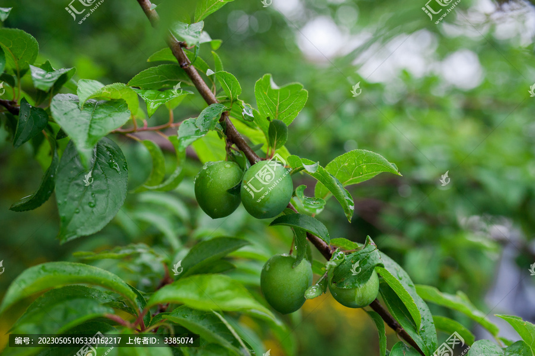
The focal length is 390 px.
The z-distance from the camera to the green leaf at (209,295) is 7.2 inches.
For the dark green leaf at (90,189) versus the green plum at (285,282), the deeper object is the green plum.
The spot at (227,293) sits 7.3 inches from the camera.
